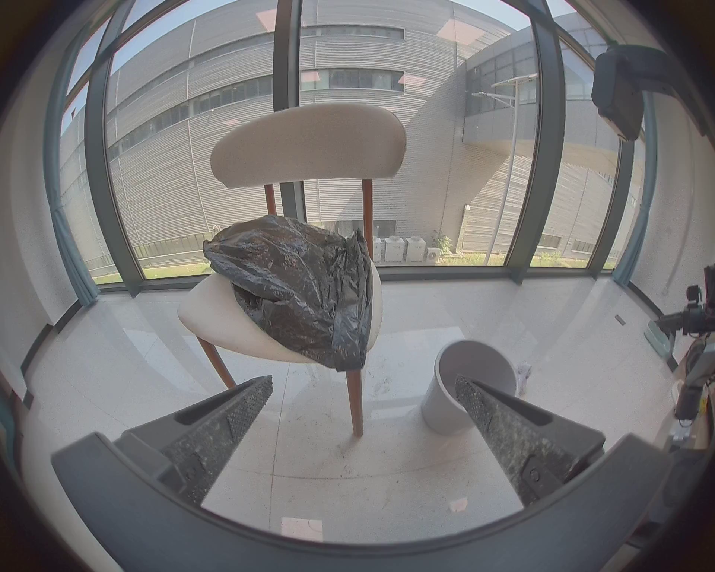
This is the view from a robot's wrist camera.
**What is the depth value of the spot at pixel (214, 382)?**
about 582 mm

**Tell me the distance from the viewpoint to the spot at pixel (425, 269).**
about 1164 mm

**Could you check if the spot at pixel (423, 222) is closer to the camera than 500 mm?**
nope

